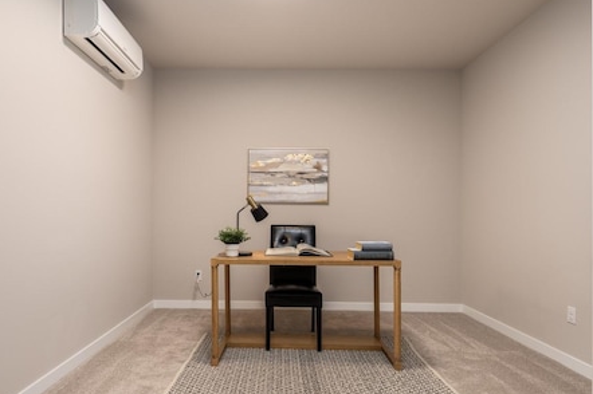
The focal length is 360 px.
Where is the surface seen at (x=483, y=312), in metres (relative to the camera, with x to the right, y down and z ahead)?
(1.90, 1.20, 3.77)

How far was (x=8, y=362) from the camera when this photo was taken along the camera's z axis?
5.67 feet

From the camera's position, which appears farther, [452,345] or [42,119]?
[452,345]

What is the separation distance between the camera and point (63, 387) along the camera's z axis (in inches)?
80.3

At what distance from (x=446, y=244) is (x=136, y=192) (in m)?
3.47

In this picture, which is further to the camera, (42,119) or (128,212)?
(128,212)

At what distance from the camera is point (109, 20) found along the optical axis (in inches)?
102

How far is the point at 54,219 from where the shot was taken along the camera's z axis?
7.20ft

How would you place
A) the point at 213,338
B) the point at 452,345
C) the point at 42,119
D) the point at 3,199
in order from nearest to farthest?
the point at 3,199, the point at 42,119, the point at 213,338, the point at 452,345

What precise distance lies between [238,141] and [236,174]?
39 centimetres

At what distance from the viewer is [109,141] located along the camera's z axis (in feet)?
9.89

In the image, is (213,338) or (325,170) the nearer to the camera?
(213,338)

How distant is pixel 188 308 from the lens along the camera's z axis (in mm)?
4029

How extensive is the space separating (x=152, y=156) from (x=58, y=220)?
198 centimetres

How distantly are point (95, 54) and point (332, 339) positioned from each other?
2881 mm

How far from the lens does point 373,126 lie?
433 cm

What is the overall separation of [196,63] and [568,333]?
4198mm

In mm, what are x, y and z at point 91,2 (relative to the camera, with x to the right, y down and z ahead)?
(-1374, -1293, 2442)

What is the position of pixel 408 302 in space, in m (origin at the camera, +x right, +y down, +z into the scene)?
(1.28, 1.23, 4.20)

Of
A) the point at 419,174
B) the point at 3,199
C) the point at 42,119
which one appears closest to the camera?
the point at 3,199

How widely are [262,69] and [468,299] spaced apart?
3.49 m

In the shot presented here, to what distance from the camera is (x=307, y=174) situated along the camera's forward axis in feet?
13.9

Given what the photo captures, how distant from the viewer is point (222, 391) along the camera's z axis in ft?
6.77
